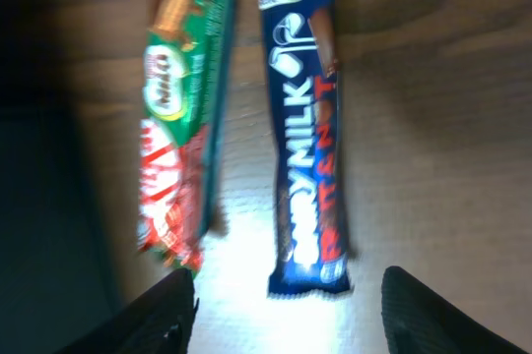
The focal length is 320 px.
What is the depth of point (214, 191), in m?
0.157
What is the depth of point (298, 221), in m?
0.129
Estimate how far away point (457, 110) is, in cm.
12.7
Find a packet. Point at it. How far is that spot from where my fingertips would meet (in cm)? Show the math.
Where the fingertips would meet: pixel (284, 292), depth ≈ 9.5 cm
Packet: pixel (187, 50), depth ≈ 12.0 cm
Forward = object depth − fingertip depth = 12.0 − 9.5 = 2.5 cm
Right of the fingertips ≈ -3.6 cm
Down from the fingertips ≈ -8.2 cm
Straight-line distance = √(forward² + right² + down²) = √(2.5² + (-3.6)² + (-8.2)²) = 9.3 cm
